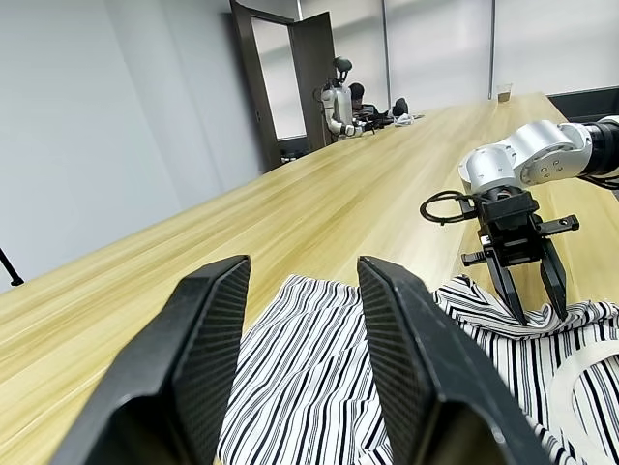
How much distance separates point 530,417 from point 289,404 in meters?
0.212

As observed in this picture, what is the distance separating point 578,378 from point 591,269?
0.201 m

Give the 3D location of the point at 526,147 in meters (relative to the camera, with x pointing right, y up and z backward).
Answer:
(0.238, 0.112, -0.326)

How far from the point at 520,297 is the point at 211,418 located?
415mm

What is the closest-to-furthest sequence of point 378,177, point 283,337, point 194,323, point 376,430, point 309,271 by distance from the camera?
point 194,323
point 376,430
point 283,337
point 309,271
point 378,177

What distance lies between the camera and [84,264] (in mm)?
755

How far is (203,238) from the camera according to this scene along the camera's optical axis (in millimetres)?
764

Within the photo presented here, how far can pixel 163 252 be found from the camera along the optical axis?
2.393 ft

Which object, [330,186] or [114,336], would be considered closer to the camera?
[114,336]

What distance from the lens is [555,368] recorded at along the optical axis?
0.916ft

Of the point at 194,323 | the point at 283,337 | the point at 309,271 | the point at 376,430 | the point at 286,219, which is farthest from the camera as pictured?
the point at 286,219

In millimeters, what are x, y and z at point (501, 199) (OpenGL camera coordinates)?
(189, 49, -292)

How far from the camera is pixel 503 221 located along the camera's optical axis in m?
0.287

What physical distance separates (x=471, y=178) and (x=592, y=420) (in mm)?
252

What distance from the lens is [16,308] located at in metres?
0.597

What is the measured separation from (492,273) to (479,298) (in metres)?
0.063

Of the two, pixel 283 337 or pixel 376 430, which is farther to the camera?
pixel 283 337

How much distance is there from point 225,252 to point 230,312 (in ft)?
1.958

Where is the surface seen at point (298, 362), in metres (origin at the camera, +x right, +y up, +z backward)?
(-0.016, -0.131, -0.336)

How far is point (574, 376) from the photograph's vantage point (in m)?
0.267

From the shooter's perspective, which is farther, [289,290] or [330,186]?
[330,186]

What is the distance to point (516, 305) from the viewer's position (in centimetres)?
30.2

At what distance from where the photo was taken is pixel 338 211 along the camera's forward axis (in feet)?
2.493
